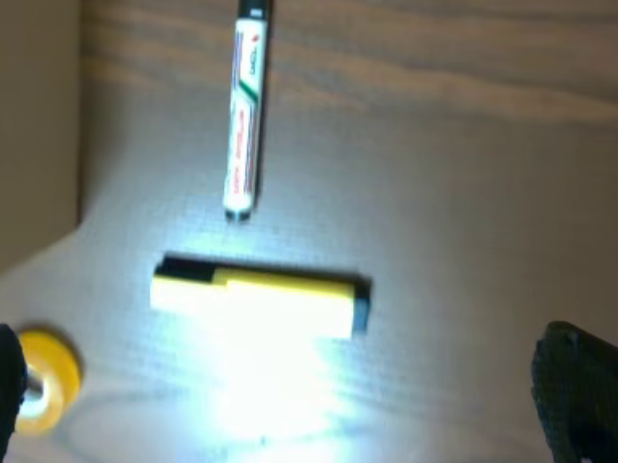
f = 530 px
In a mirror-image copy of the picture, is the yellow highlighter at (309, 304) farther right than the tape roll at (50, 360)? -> no
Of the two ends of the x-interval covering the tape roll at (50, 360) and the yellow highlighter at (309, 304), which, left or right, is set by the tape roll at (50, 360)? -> left
